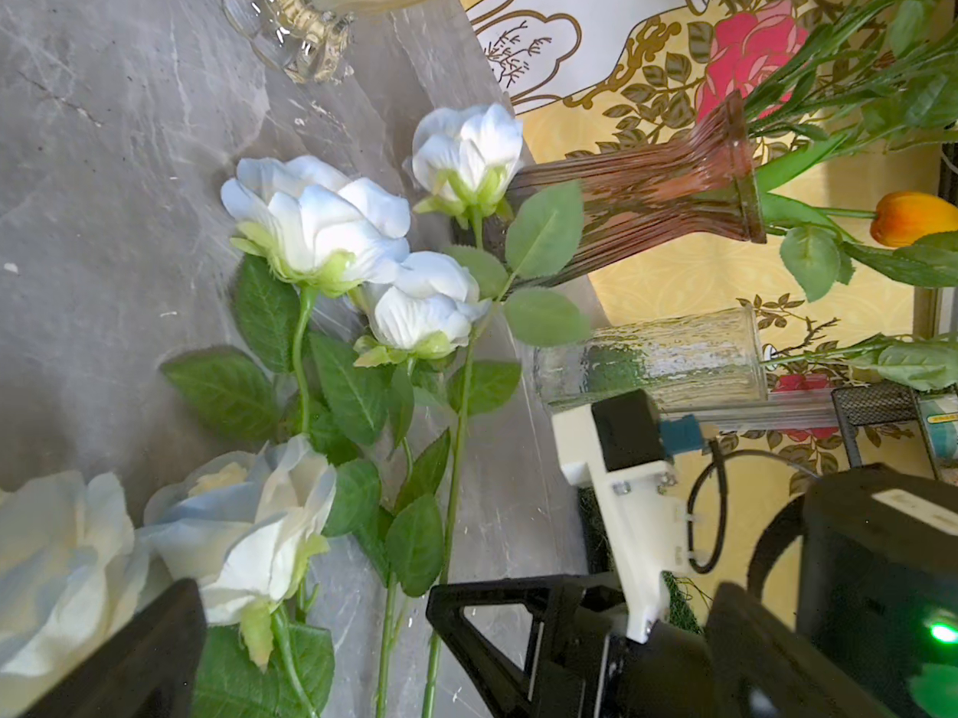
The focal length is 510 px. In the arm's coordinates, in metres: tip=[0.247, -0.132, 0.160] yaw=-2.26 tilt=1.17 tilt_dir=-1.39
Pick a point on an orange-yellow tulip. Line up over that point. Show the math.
Orange-yellow tulip: at (915, 216)
Going straight down, the gripper lands at: (142, 566)
Error right in the image ≈ 0.318 m
Error up in the image ≈ 0.174 m
Image right, in the arm's axes = (cos(yaw), sin(yaw)) = (cos(-2.26), sin(-2.26)) = (-0.636, -0.772)
Image up, in the arm's axes = (-sin(yaw), cos(yaw)) = (0.772, -0.636)
Move = error right × image right + error up × image up = 0.318 × (-0.636, -0.772) + 0.174 × (0.772, -0.636) = (-0.068, -0.356) m
New position = tip + move = (0.247, -0.132) + (-0.068, -0.356) = (0.179, -0.488) m
Distance to move = √((-0.068)² + (-0.356)²) = 0.362 m
Already lined up (within 0.02 m)? 0.362 ≥ 0.02, so no
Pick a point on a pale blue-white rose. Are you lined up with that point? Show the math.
Pale blue-white rose: at (323, 223)
Going straight down, the gripper lands at: (142, 566)
Error right in the image ≈ 0.053 m
Error up in the image ≈ 0.126 m
Image right, in the arm's axes = (cos(yaw), sin(yaw)) = (cos(-2.26), sin(-2.26)) = (-0.636, -0.772)
Image up, in the arm's axes = (-sin(yaw), cos(yaw)) = (0.772, -0.636)
Move = error right × image right + error up × image up = 0.053 × (-0.636, -0.772) + 0.126 × (0.772, -0.636) = (0.064, -0.121) m
New position = tip + move = (0.247, -0.132) + (0.064, -0.121) = (0.311, -0.253) m
Distance to move = √(0.064² + (-0.121)²) = 0.137 m
Lined up (within 0.02 m)? 0.137 ≥ 0.02, so no
